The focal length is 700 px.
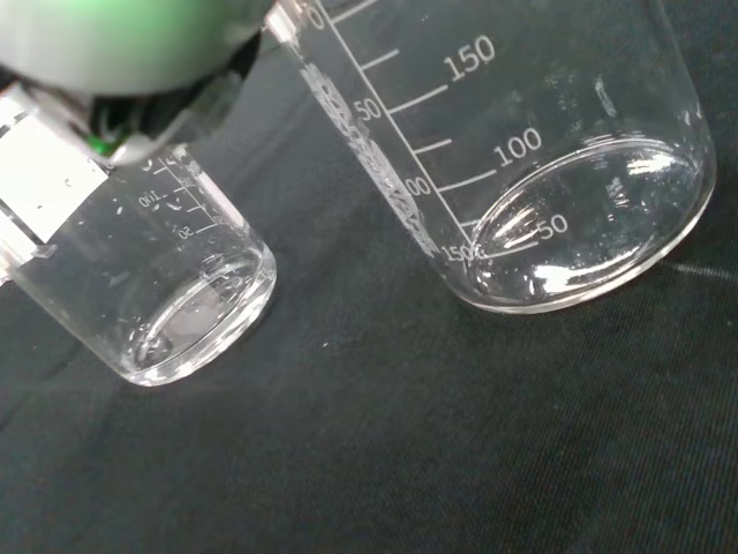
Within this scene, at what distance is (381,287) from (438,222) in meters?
0.053

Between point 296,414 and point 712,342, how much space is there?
0.301 feet

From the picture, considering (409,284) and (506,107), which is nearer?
(506,107)

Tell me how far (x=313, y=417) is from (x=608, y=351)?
0.069 metres

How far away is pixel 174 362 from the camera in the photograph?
0.704 ft

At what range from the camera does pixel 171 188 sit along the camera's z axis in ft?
0.686

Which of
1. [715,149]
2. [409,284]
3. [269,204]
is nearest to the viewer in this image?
[715,149]

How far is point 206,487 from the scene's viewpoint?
16.5 centimetres

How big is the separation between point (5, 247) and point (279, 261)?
8.3 centimetres

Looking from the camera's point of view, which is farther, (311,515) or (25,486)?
(25,486)

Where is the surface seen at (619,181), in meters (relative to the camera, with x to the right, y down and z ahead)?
(0.046, -0.018, 0.131)

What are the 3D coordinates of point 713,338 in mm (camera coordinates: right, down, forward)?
(56, 10, 116)

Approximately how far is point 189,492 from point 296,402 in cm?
3.2

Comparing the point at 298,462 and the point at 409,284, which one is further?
the point at 409,284

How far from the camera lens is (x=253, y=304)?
8.64 inches

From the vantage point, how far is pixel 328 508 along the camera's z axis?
137 millimetres

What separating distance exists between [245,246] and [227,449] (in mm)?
76

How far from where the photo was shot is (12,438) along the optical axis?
0.844ft

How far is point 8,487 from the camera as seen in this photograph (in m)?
0.227

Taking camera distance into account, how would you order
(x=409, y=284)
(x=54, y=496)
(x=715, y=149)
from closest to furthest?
(x=715, y=149) → (x=409, y=284) → (x=54, y=496)

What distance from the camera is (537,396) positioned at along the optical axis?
12.8 centimetres

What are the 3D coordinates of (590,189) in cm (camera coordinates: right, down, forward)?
(4.1, -1.6, 13.1)

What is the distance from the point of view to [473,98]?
11.9 cm
